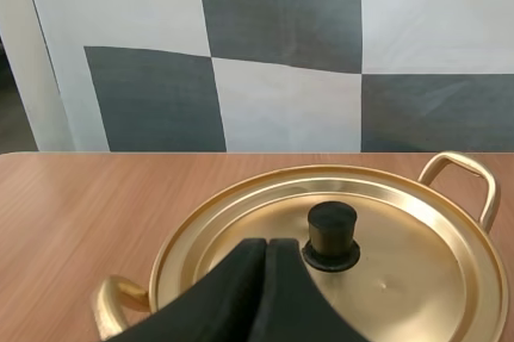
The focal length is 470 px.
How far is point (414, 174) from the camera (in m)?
0.426
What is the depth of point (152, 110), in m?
0.530
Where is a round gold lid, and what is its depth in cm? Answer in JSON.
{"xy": [423, 292], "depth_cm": 21.6}
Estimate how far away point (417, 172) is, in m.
0.429
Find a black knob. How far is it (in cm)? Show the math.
Position in the image: (330, 250)
Edges: (331, 201), (331, 271)
Apparent size = 271 - 201 = 70 px
True size: about 3.4 cm
Depth = focal length * true size / apparent size = 470 * 3.4 / 70 = 22.8 cm
